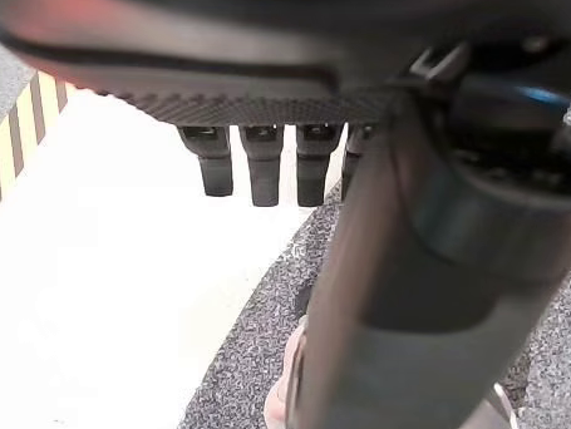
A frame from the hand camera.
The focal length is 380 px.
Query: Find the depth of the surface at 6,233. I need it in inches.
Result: About 22.6 in
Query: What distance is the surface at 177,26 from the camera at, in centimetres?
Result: About 5.2 cm
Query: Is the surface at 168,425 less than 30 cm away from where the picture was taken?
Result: No
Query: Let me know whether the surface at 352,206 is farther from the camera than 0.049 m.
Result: Yes
